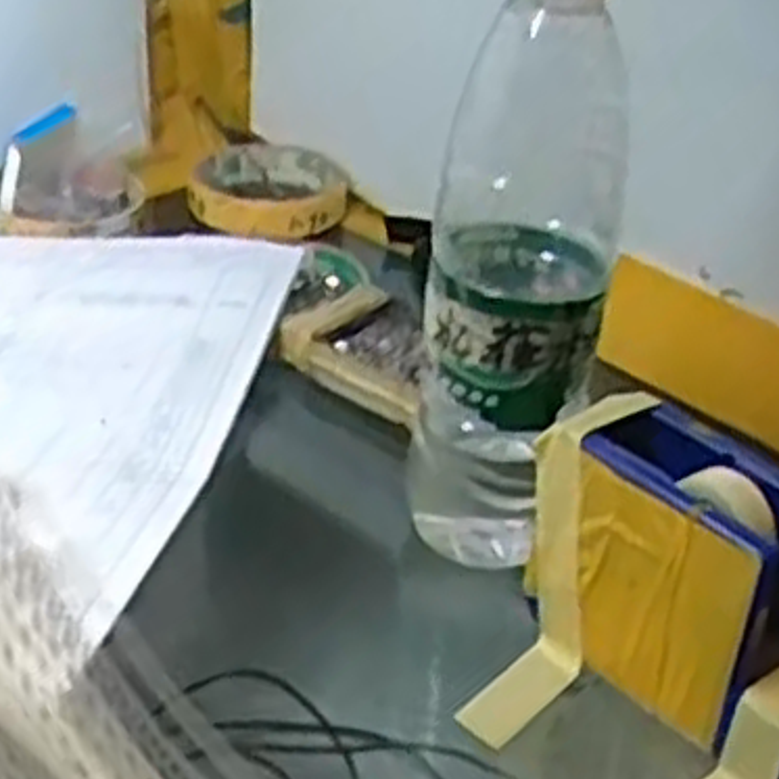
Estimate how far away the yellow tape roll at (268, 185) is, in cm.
76.3
